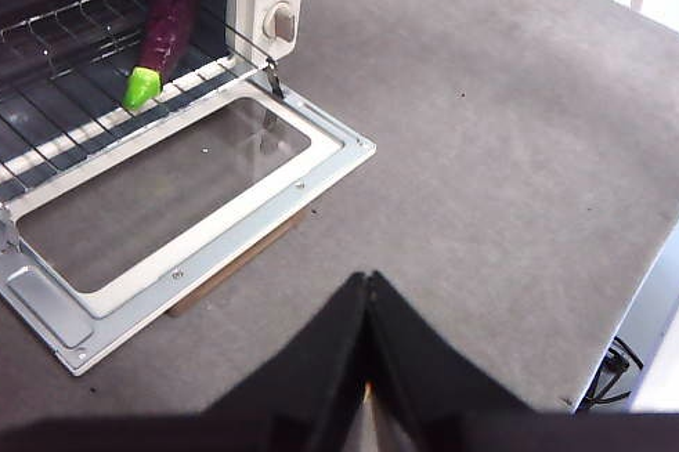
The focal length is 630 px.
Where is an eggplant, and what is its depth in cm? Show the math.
Location: (172, 7)
Edge pixels: (145, 35), (187, 46)
Apparent size = sqrt((187 - 145)**2 + (46 - 35)**2) = 43 px
Real size ~ 3.5 cm
Depth = focal length * real size / apparent size = 630 * 3.5 / 43 = 51.3 cm
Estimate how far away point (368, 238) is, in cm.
53.7
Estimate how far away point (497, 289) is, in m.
0.524
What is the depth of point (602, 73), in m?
0.779
